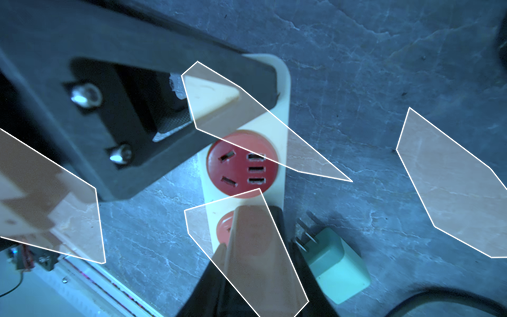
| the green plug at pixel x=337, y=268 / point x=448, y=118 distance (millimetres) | 136 |
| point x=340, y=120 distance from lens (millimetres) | 149 |
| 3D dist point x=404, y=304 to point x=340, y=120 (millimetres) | 174 |
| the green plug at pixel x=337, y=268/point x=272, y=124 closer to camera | point x=272, y=124 |
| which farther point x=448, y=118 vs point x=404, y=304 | point x=404, y=304 |
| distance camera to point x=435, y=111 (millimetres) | 132 |
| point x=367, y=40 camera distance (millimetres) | 133 |
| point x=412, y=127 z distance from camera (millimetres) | 138 |
